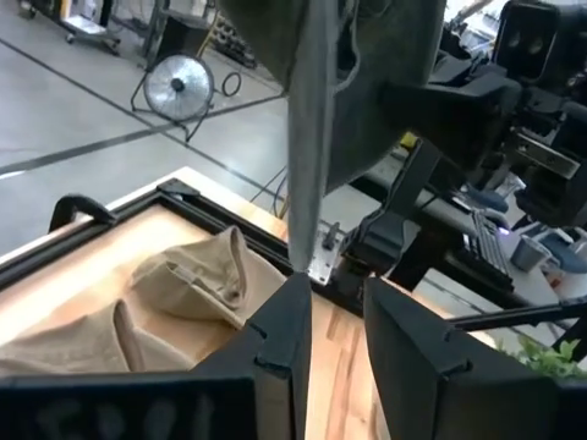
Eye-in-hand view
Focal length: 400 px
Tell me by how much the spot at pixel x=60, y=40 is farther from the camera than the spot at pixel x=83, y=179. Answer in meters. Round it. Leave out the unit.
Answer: 1.6
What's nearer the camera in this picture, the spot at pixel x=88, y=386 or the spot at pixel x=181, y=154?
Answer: spot at pixel x=88, y=386
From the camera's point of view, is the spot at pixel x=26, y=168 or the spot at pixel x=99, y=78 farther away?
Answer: spot at pixel x=99, y=78
